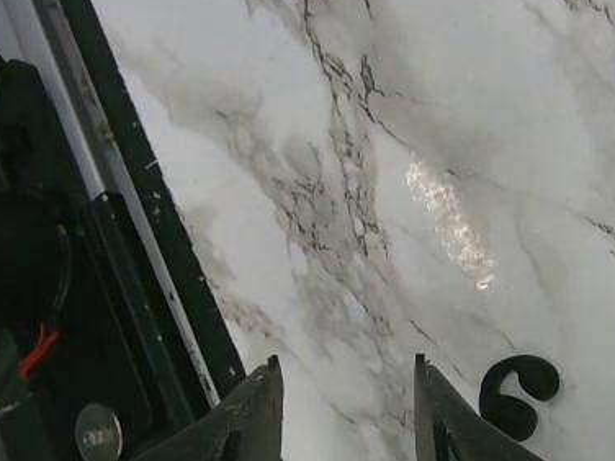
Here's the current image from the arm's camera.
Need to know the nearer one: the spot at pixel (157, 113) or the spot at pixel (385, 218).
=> the spot at pixel (385, 218)
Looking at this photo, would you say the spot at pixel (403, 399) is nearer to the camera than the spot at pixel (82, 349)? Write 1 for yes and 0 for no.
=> 1
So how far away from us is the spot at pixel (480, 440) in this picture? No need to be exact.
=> about 92 mm
